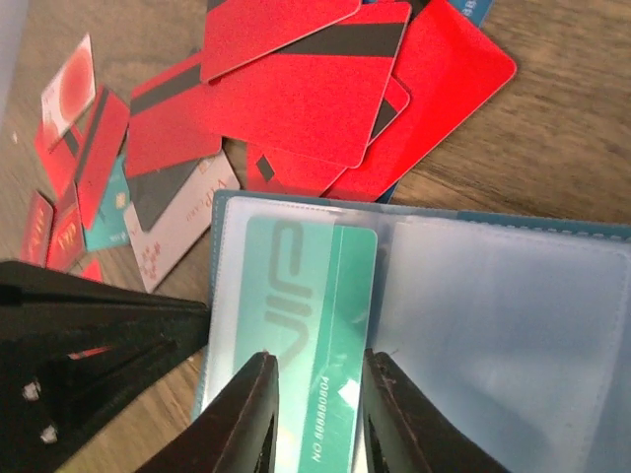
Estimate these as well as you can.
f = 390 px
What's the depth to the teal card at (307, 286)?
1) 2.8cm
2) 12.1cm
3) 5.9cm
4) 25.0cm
2)
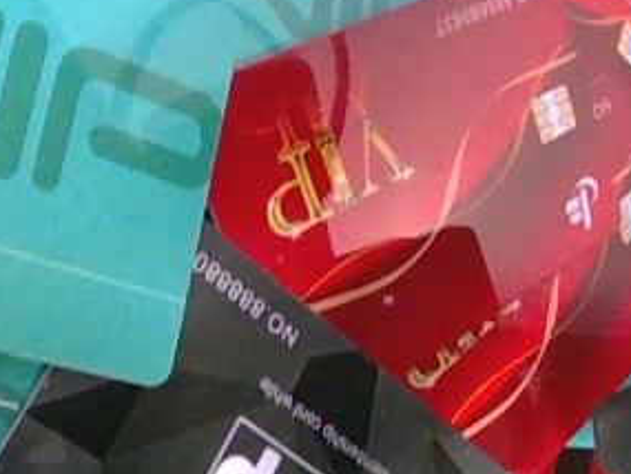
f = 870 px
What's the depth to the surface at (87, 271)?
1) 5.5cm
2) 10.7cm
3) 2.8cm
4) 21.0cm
2)
